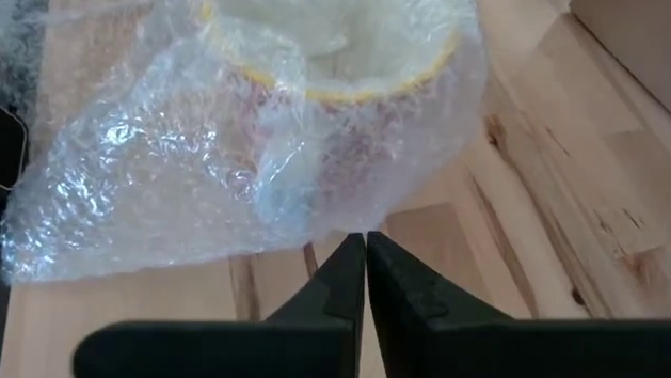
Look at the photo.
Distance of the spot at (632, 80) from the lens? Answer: Along the camera's viewing axis, the spot at (632, 80) is 0.277 m out.
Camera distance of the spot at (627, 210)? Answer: The distance from the camera to the spot at (627, 210) is 0.219 m.
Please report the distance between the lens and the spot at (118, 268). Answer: The distance between the lens and the spot at (118, 268) is 0.166 m.
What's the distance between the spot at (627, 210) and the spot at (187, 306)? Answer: Straight-line distance, the spot at (627, 210) to the spot at (187, 306): 0.269 m.
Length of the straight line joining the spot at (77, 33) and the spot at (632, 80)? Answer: The actual distance between the spot at (77, 33) and the spot at (632, 80) is close to 0.419 m.
